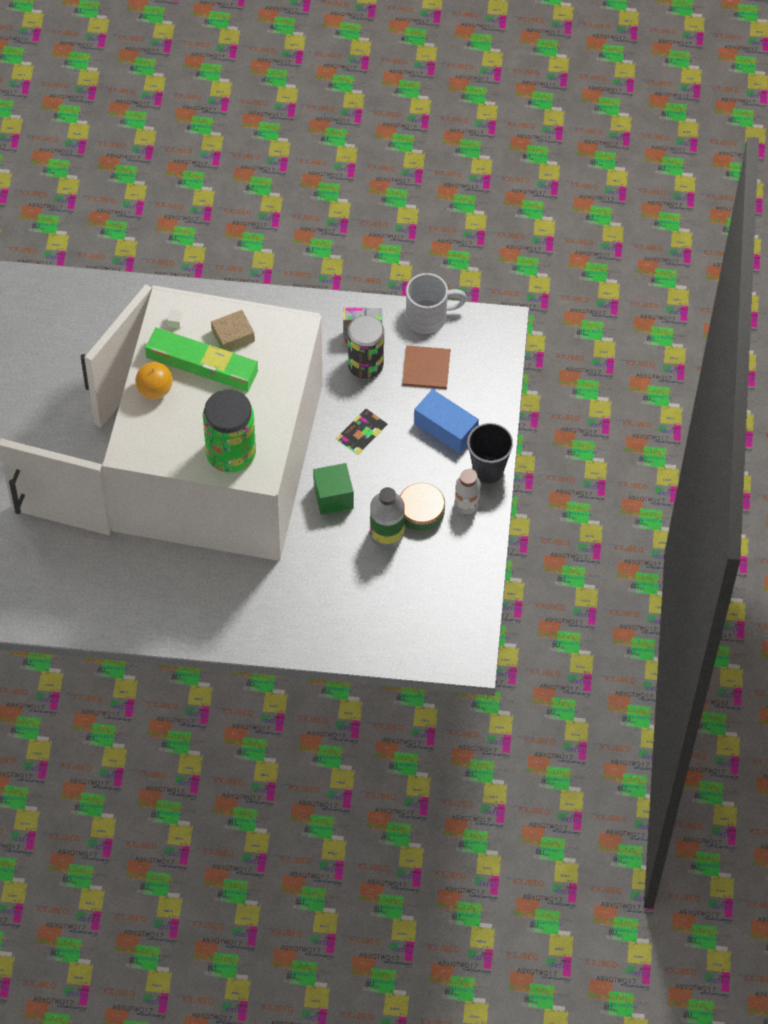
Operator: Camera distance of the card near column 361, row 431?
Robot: 5.20 metres
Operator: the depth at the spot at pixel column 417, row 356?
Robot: 5.27 metres
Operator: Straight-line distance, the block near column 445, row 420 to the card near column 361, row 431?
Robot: 0.16 metres
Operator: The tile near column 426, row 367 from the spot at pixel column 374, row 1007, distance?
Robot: 1.29 metres
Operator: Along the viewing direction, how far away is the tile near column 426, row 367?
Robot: 5.26 metres
